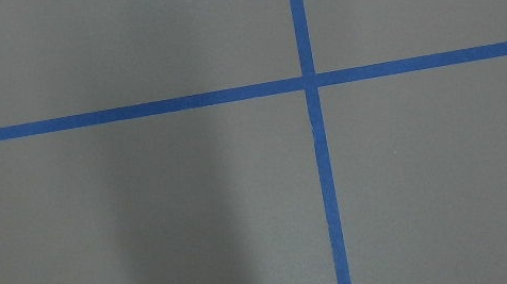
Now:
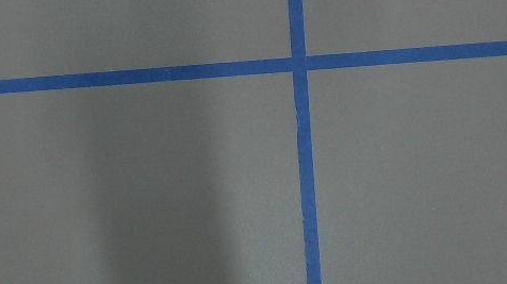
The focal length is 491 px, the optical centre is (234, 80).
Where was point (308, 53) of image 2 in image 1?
[317, 71]
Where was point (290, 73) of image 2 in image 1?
[302, 91]
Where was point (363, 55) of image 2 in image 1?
[368, 69]
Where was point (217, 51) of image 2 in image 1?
[233, 77]
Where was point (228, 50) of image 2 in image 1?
[243, 75]
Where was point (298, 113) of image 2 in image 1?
[314, 127]
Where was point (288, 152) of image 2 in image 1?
[307, 165]
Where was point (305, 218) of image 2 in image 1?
[329, 226]
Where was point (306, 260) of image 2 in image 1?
[334, 265]
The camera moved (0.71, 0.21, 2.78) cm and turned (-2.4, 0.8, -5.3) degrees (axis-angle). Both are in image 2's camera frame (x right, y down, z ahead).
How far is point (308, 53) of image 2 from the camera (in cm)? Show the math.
Match in image 1: (317, 71)
Lens distortion: small
Corrected for the turn = (317, 71) rotated by (2.4, -0.8, 5.3) degrees = (312, 58)
Parallax in y = 58 - 53 = 5 px, too small to triangulate
Estimated depth: about 34.7 cm
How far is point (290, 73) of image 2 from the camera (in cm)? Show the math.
Match in image 1: (302, 91)
Lens distortion: small
Corrected for the turn = (302, 91) rotated by (2.4, -0.8, 5.3) degrees = (295, 76)
Parallax in x = 295 - 290 = 5 px, too small to triangulate
Estimated depth: about 34.8 cm
